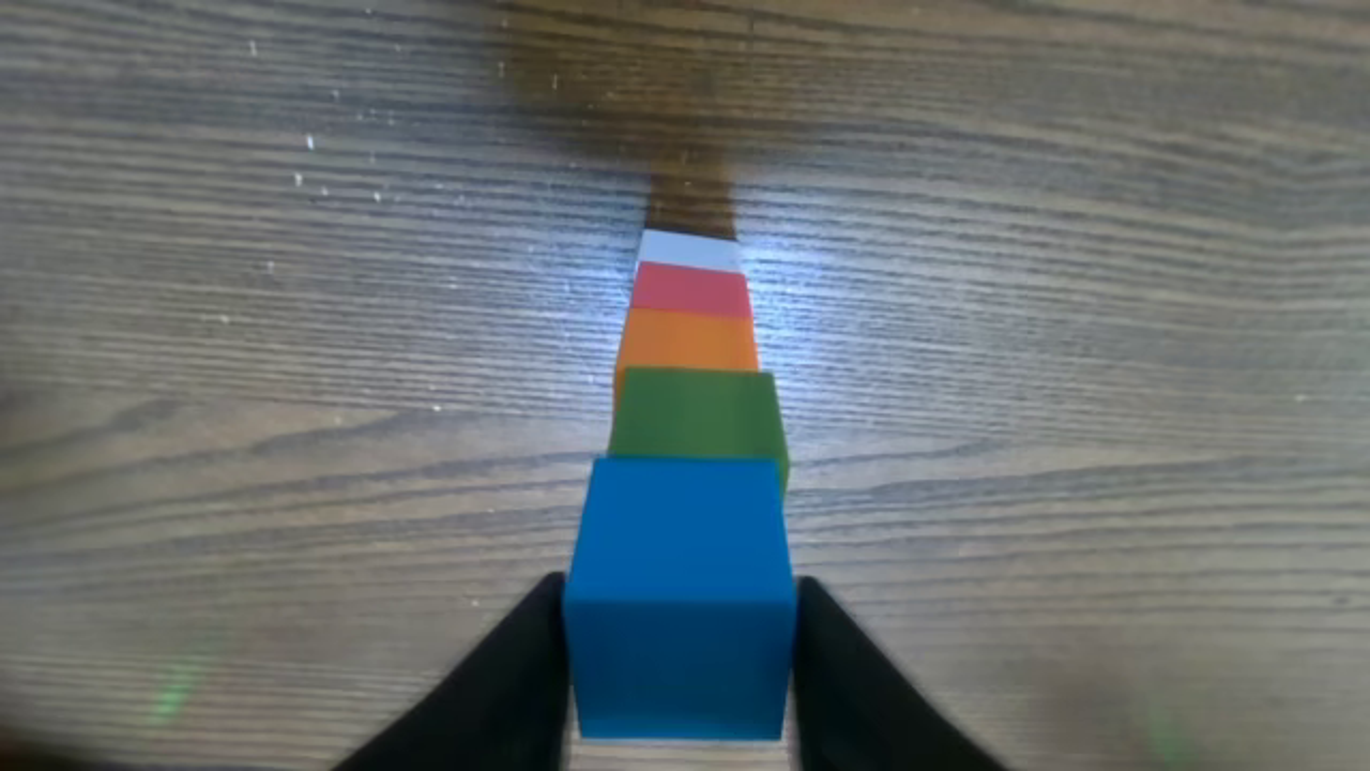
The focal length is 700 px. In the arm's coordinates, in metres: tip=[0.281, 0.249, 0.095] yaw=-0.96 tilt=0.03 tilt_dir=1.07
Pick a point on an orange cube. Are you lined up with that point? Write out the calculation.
Orange cube: pixel (673, 339)
Spot straight below the gripper: (683, 608)
Gap right in the image ≈ -0.004 m
Gap up in the image ≈ 0.022 m
Image right, in the arm's axes = (cos(yaw), sin(yaw)) = (cos(-0.96), sin(-0.96)) = (0.574, -0.819)
Image up, in the arm's axes = (-sin(yaw), cos(yaw)) = (0.819, 0.574)
Move = gap right × image right + gap up × image up = -0.004 × (0.574, -0.819) + 0.022 × (0.819, 0.574) = (0.016, 0.016) m
New position = tip + move = (0.281, 0.249) + (0.016, 0.016) = (0.297, 0.265) m
Length of the move = √(0.016² + 0.016²) = 0.023 m
Lined up (within 0.02 m)? 0.023 ≥ 0.02, so no
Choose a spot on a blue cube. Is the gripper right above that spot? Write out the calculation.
Blue cube: pixel (677, 602)
Spot straight below the gripper: (683, 608)
Gap right in the image ≈ -0.001 m
Gap up in the image ≈ 0.016 m
Image right, in the arm's axes = (cos(yaw), sin(yaw)) = (cos(-0.96), sin(-0.96)) = (0.574, -0.819)
Image up, in the arm's axes = (-sin(yaw), cos(yaw)) = (0.819, 0.574)
Move = gap right × image right + gap up × image up = -0.001 × (0.574, -0.819) + 0.016 × (0.819, 0.574) = (0.013, 0.010) m
New position = tip + move = (0.281, 0.249) + (0.013, 0.010) = (0.294, 0.259) m
Length of the move = √(0.013² + 0.010²) = 0.016 m
Lined up (within 0.02 m)? 0.016 < 0.02, so yes
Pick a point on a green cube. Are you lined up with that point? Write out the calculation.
Green cube: pixel (696, 414)
Spot straight below the gripper: (683, 608)
Gap right in the image ≈ 0.000 m
Gap up in the image ≈ 0.022 m
Image right, in the arm's axes = (cos(yaw), sin(yaw)) = (cos(-0.96), sin(-0.96)) = (0.574, -0.819)
Image up, in the arm's axes = (-sin(yaw), cos(yaw)) = (0.819, 0.574)
Move = gap right × image right + gap up × image up = 0.000 × (0.574, -0.819) + 0.022 × (0.819, 0.574) = (0.018, 0.013) m
New position = tip + move = (0.281, 0.249) + (0.018, 0.013) = (0.299, 0.262) m
Length of the move = √(0.018² + 0.013²) = 0.022 m
Lined up (within 0.02 m)? 0.022 ≥ 0.02, so no
